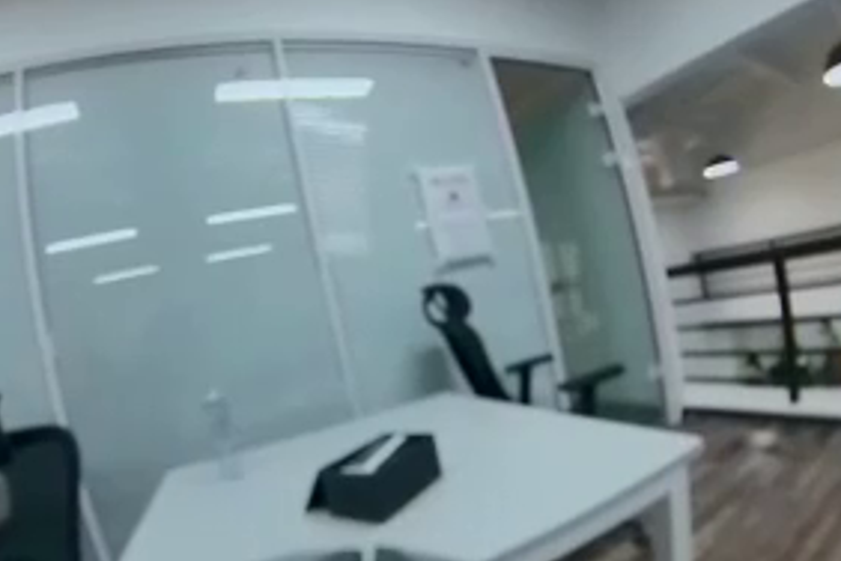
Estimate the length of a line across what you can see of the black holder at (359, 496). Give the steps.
True size: about 22.6 cm
Edges: (327, 511), (434, 446)
Apparent size = sqrt((434 - 327)^2 + (511 - 446)^2) = 125 px
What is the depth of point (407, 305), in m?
1.92
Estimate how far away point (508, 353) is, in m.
2.08
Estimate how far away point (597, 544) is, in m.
1.59
